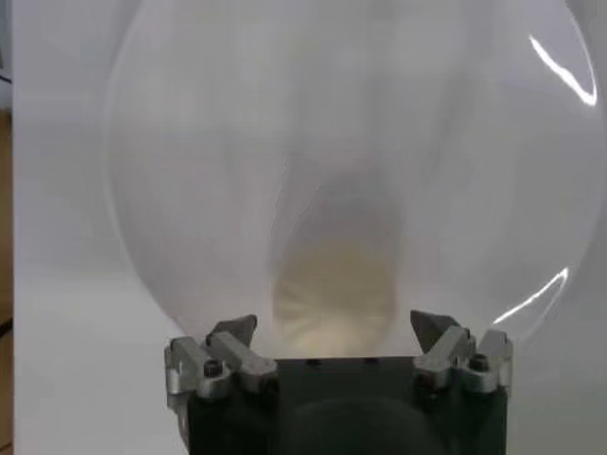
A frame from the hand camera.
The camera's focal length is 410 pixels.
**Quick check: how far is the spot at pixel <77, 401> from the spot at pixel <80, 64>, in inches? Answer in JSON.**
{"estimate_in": 8.6}

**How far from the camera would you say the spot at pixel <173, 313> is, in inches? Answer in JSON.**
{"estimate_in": 10.5}

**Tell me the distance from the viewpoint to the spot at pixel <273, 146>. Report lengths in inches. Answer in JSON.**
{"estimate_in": 10.7}

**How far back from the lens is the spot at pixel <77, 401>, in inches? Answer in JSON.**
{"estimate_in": 10.8}

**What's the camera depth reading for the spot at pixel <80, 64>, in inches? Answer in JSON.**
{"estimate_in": 10.3}

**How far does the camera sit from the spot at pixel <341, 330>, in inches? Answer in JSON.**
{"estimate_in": 10.9}

